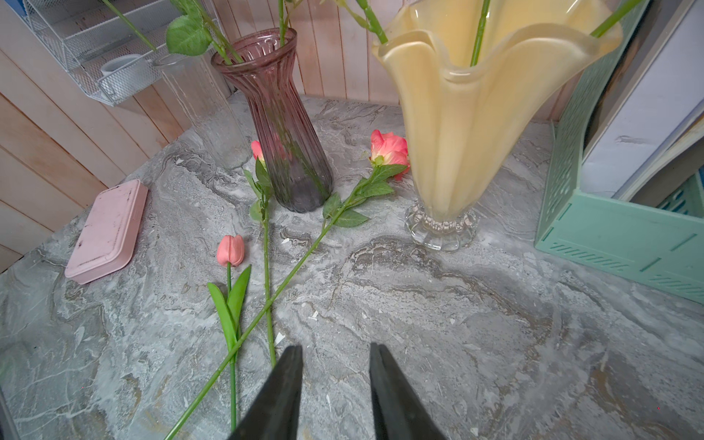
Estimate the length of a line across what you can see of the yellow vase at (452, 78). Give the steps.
Actual size: about 12.3 cm
Opposite edges: (387, 29), (522, 131)
Size in the image = sqrt((522 - 387)^2 + (131 - 29)^2) = 169 px
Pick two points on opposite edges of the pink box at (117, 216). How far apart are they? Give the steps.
Actual size: about 20.3 cm
Opposite edges: (90, 280), (134, 179)
Size in the image = sqrt((134 - 90)^2 + (280 - 179)^2) = 110 px
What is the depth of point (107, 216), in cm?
45.7
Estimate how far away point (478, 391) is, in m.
0.229
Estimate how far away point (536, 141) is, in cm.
40.3
